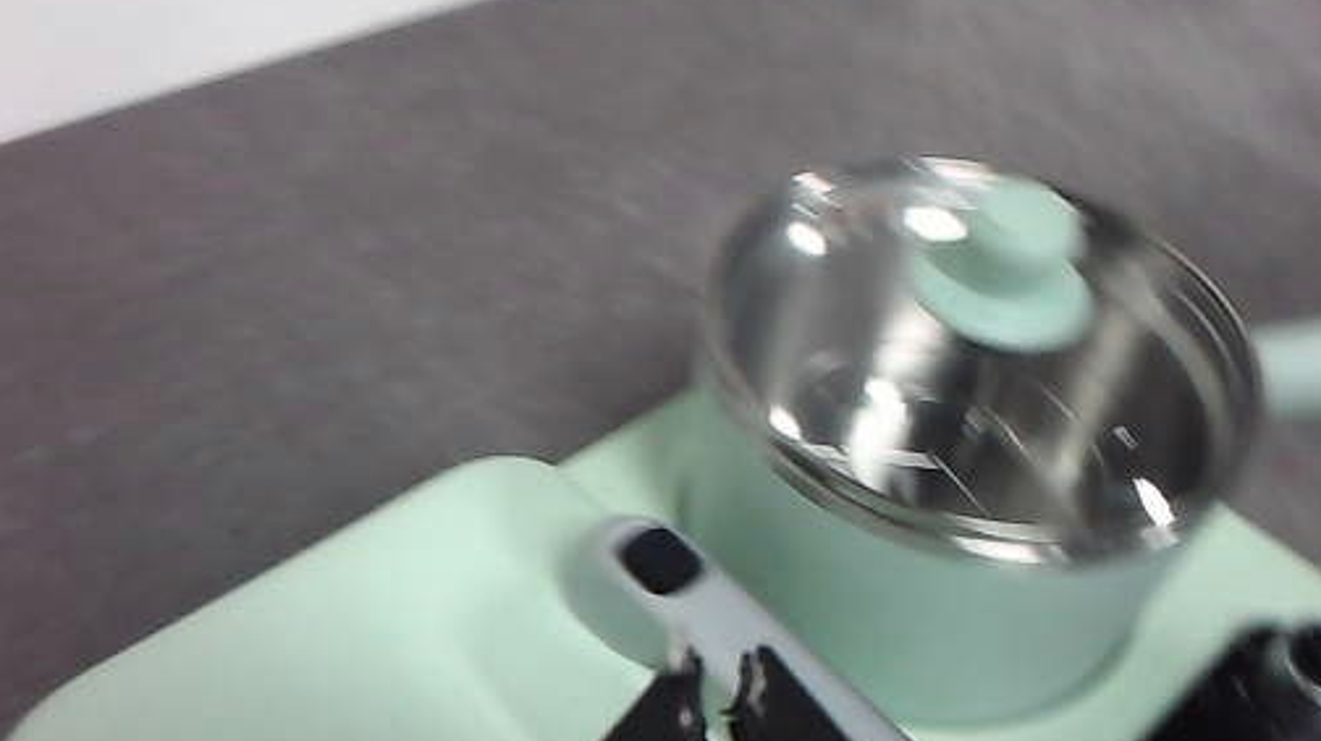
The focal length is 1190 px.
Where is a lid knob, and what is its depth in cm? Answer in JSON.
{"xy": [1005, 286], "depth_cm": 31.2}
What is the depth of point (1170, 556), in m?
0.306
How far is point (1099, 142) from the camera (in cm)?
68.3
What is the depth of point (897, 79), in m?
0.711
